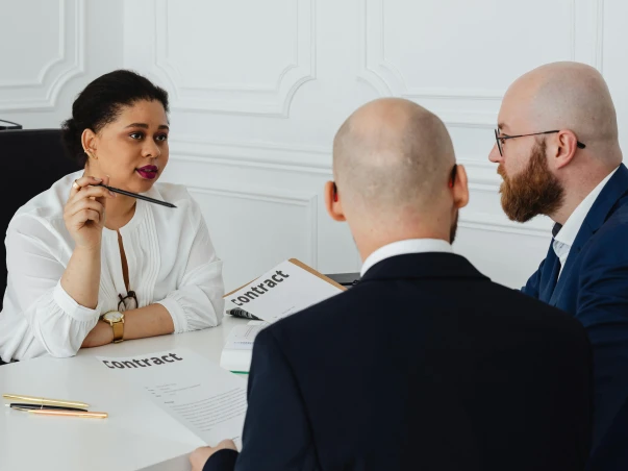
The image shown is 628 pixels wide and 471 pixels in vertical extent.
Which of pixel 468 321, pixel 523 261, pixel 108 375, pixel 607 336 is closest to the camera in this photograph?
pixel 468 321

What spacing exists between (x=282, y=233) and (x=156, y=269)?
1.41m

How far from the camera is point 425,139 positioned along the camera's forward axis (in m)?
1.15

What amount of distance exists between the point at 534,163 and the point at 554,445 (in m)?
0.89

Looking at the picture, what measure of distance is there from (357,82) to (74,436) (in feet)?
6.84

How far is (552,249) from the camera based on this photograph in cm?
197

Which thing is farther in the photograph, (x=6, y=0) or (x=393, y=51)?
(x=6, y=0)

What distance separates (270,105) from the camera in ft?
12.0

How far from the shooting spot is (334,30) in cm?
340

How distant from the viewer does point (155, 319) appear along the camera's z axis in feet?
7.09

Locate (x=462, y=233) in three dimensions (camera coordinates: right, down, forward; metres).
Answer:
(0.52, -0.01, 3.11)

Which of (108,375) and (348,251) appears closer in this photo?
(108,375)

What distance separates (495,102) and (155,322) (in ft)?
4.62

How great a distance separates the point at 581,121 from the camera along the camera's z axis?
1.83 m

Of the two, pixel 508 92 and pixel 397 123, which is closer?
pixel 397 123

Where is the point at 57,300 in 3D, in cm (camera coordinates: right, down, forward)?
(-57, 14, 203)

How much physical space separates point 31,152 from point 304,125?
131 cm

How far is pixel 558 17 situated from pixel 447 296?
196 cm

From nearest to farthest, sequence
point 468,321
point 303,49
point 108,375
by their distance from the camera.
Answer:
point 468,321 < point 108,375 < point 303,49

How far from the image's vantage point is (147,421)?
1.62 meters

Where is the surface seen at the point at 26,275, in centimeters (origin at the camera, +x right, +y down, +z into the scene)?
(-67, 9, 213)

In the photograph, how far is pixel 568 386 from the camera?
1.10m

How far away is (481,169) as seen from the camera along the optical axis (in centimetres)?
301
